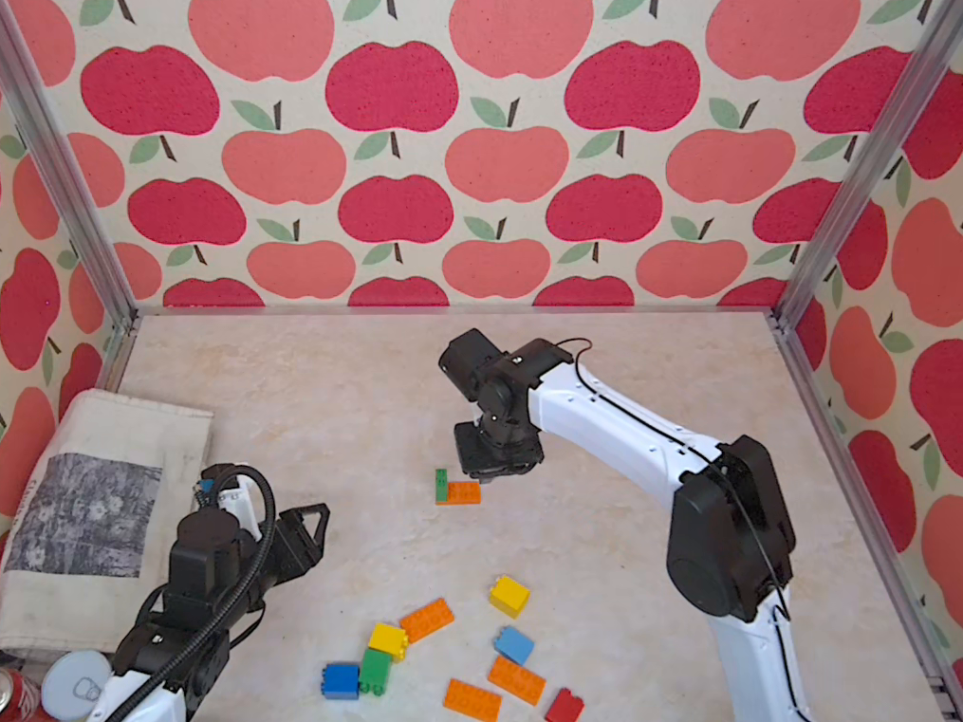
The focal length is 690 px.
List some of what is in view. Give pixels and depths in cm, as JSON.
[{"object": "orange lego plate", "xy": [507, 675], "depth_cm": 83.4}, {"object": "blue lego brick", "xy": [339, 682], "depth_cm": 81.3}, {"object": "yellow lego brick", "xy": [384, 637], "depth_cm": 84.7}, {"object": "orange lego plate", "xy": [432, 620], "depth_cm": 88.0}, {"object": "red lego brick", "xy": [563, 714], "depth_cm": 80.4}, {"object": "folded beige printed cloth", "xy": [104, 498], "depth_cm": 92.7}]
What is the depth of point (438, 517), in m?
0.979
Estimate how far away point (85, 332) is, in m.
1.169
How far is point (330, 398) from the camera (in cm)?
112.4
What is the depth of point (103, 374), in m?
1.225
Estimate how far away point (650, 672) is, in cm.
83.8
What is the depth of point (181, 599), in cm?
63.0
